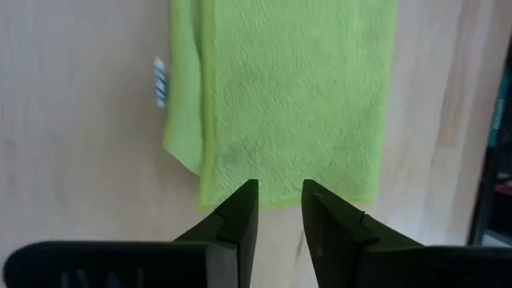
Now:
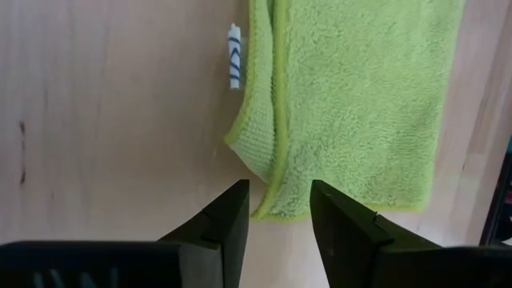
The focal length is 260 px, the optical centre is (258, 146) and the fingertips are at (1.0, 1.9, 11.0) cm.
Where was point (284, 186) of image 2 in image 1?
[216, 182]
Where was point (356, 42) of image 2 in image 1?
[285, 58]
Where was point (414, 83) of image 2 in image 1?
[353, 88]
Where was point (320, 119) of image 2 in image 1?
[251, 125]
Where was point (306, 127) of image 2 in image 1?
[237, 132]
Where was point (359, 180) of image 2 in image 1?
[301, 176]
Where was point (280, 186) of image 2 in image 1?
[212, 181]
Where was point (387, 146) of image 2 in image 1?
[329, 144]
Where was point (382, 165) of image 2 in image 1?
[325, 162]
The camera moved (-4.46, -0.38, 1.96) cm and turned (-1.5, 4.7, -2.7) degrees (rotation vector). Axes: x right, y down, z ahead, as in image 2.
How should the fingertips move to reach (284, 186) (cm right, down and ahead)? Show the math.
Match in image 1: (216, 182)
Lens distortion: small
Without the rotation = (216, 182) rotated by (1.5, -4.7, 2.7) degrees = (192, 173)
Shift in x = 192 - 284 = -92 px
Pixels from centre = 192 - 258 = -66 px
Depth = (focal length × move right - pixels from centre × move ahead) / shift = (260 × (-4.46) - (-66) × 1.96) / (-92) = (-1159.6 - (-129.36)) / (-92) = -1030.24 / (-92) = 11.2 cm
Right of the camera = (x - centre x) × depth / focal length = (284 - 258) × 11.2 / 260 = 1.1 cm
Down from the camera = (y - centre y) × depth / focal length = (186 - 146) × 11.2 / 260 = 1.7 cm
From the fingertips = (right, down, depth) - fingertips = (1.1, 1.7, 11.2) - (1.0, 1.9, 11.0) = (0.1, -0.2, 0.2) cm
Between the fingers? yes
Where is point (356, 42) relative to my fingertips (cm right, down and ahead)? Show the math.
Match in image 1: (285, 58)
Lens distortion: small
Without the rotation = (285, 58) rotated by (1.5, -4.7, 2.7) degrees = (268, 52)
Shift in x = 268 - 356 = -88 px
Pixels from centre = 268 - 258 = 10 px
Depth = (focal length × move right - pixels from centre × move ahead) / shift = (260 × (-4.46) - 10 × 1.96) / (-88) = (-1159.6 - 19.6) / (-88) = -1179.2 / (-88) = 13.4 cm
Right of the camera = (x - centre x) × depth / focal length = (356 - 258) × 13.4 / 260 = 5.1 cm
Down from the camera = (y - centre y) × depth / focal length = (42 - 146) × 13.4 / 260 = -5.4 cm
From the fingertips = (right, down, depth) - fingertips = (5.1, -5.4, 13.4) - (1.0, 1.9, 11.0) = (4.1, -7.3, 2.4) cm
Between the fingers? no
